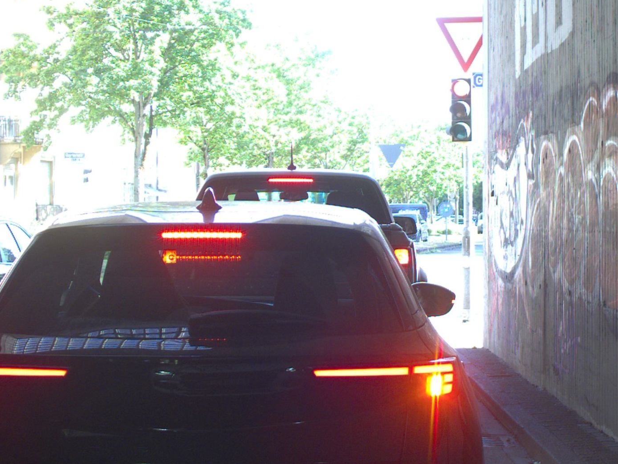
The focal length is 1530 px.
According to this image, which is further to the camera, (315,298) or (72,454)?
(315,298)

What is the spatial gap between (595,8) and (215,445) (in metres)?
6.65

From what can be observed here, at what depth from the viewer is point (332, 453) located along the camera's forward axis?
14.2 feet

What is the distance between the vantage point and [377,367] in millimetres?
4402

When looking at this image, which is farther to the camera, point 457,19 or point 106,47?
point 106,47

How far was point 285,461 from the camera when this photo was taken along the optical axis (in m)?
4.32

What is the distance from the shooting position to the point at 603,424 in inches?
393

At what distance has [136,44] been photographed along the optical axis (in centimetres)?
6044

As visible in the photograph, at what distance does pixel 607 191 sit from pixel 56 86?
47384 millimetres

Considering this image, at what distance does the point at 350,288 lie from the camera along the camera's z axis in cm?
469

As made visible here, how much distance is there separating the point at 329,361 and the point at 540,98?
28.2 ft

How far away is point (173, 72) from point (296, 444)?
50351mm

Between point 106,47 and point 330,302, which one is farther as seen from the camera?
point 106,47

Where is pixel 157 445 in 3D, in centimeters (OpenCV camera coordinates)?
(-43, 61, 440)

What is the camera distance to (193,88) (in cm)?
6221

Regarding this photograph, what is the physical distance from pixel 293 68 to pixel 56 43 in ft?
56.1

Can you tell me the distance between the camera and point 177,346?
450 centimetres

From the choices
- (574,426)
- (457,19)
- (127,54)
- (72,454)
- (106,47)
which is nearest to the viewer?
(72,454)

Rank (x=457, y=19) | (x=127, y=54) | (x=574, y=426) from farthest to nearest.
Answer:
(x=127, y=54), (x=457, y=19), (x=574, y=426)

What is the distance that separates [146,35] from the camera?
56.9 m

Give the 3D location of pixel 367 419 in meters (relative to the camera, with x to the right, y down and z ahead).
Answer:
(0.17, 0.53, 4.32)

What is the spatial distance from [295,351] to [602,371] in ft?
19.5

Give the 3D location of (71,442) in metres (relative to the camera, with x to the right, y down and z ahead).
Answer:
(-0.67, 0.59, 4.33)
